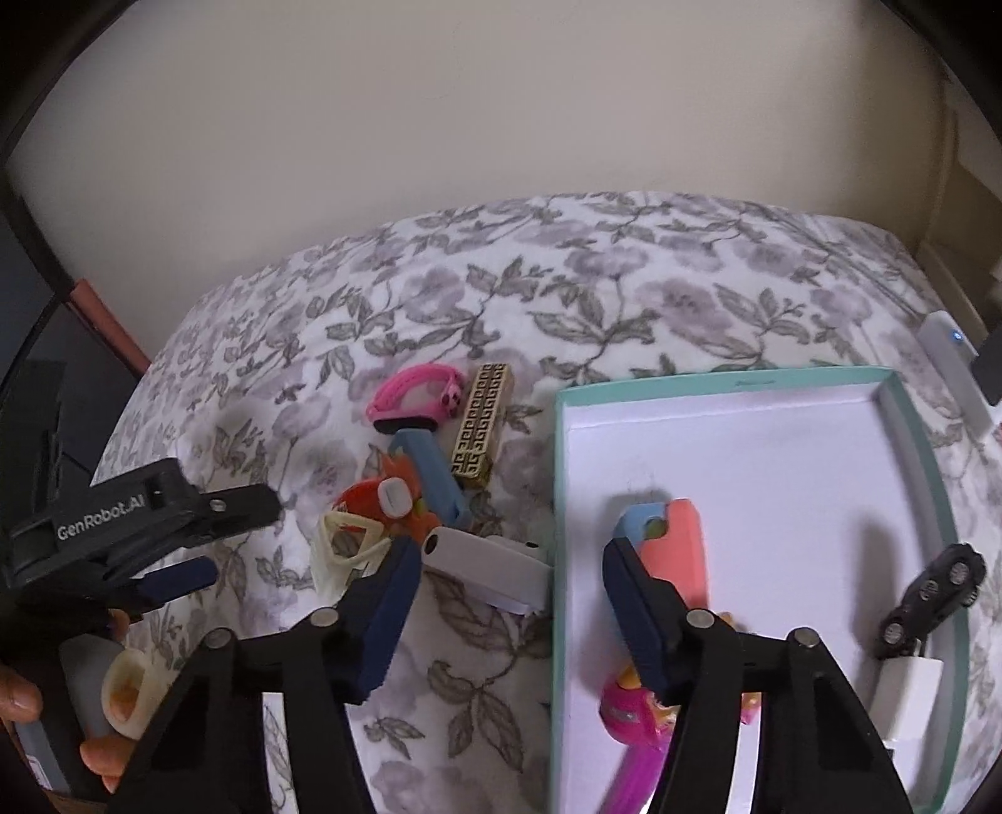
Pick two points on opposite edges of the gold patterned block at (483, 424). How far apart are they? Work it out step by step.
Real span ≈ 2.4 cm
Opposite edges: (460, 419), (499, 429)
Apparent span = √((499 - 460)² + (429 - 419)²) = 40 px
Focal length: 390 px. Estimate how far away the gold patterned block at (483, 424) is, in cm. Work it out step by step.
Depth = focal length · real span / apparent span = 390 · 2.4 / 40 = 23.4 cm
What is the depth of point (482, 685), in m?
0.16
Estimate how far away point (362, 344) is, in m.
0.31
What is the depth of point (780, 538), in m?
0.15
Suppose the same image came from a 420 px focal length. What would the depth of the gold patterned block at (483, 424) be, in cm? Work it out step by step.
Depth = focal length · real span / apparent span = 420 · 2.4 / 40 = 25.2 cm
